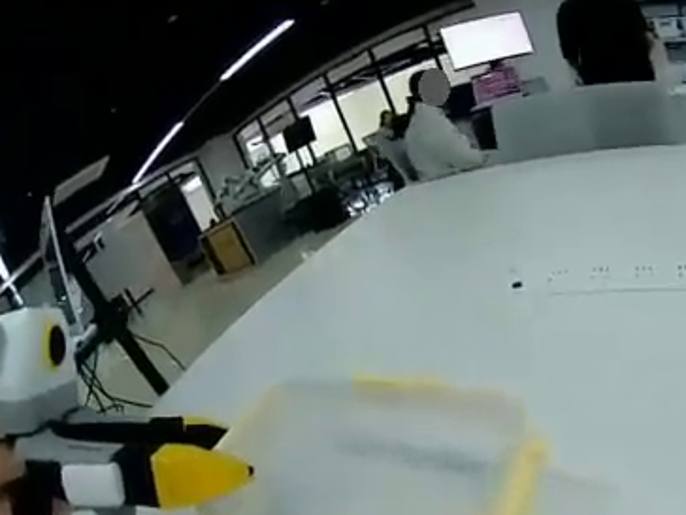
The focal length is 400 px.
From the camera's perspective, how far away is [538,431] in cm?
19.4

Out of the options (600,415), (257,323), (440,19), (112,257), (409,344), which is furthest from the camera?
(112,257)

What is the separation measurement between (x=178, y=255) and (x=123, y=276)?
3.025 ft

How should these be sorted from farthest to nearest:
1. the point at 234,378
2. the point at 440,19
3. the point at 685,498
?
1. the point at 440,19
2. the point at 234,378
3. the point at 685,498

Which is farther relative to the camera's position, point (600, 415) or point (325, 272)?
point (325, 272)

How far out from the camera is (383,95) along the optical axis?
495.4 cm

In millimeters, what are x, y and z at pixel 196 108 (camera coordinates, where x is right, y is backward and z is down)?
(-2044, -4859, -2047)

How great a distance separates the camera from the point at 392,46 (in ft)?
15.212

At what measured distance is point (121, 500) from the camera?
12.6cm

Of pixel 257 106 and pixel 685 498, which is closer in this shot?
pixel 685 498

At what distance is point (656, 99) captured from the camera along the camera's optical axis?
615mm

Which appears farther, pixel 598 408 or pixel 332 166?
pixel 332 166

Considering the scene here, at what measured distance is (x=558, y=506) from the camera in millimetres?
144

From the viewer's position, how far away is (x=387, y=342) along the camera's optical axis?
370 mm

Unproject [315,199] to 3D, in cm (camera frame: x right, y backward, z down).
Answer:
(-33.3, -458.8, -68.0)

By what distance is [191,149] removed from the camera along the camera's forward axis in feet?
19.247

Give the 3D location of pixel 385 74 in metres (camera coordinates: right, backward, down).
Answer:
(0.411, -4.842, -2.432)

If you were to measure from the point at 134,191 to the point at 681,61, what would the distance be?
7046mm

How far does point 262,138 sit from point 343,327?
5.971m

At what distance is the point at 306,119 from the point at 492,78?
2.333 meters

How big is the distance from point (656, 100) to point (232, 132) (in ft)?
20.506

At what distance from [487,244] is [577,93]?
1.869 ft

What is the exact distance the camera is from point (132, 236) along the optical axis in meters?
5.401
